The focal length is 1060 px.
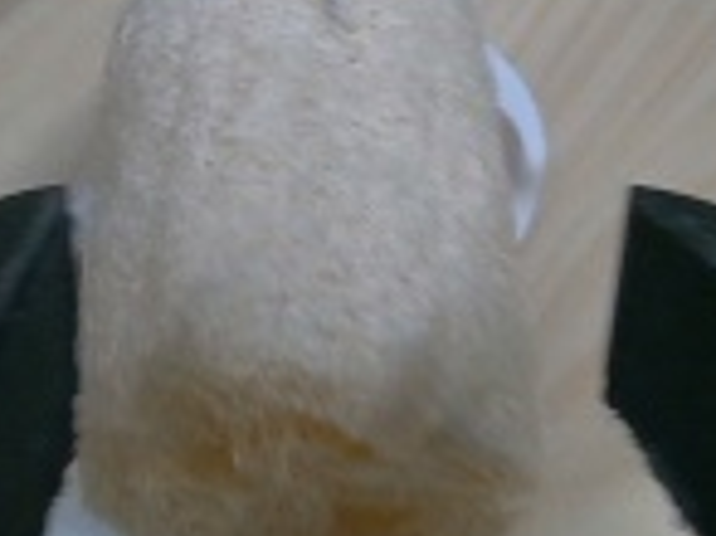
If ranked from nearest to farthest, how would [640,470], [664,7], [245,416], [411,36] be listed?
[245,416]
[411,36]
[640,470]
[664,7]

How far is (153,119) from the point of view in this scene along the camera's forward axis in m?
0.142

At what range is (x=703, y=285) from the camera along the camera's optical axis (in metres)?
0.090

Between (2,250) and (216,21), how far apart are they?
73 millimetres

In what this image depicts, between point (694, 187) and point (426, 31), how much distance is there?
0.087 metres

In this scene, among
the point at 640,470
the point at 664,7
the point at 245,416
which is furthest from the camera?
the point at 664,7

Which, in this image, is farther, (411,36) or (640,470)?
(640,470)

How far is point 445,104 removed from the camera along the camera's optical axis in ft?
0.478

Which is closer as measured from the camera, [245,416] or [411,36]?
[245,416]

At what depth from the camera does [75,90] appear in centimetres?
21.4

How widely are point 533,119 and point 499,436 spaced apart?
8.3 cm

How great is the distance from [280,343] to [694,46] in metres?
0.149

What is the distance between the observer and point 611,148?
0.719 feet

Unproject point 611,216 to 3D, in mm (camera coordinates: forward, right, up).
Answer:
(210, 48, 10)

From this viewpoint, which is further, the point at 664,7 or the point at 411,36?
the point at 664,7

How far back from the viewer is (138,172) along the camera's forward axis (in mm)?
138

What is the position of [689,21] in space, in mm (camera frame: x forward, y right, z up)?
(238, 72, 55)

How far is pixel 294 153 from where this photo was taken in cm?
13.5

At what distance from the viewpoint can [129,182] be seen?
0.453 ft

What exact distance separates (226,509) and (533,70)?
12.9 cm

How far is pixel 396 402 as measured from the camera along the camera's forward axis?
0.126 metres

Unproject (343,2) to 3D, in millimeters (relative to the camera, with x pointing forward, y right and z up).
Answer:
(150, -2, 38)
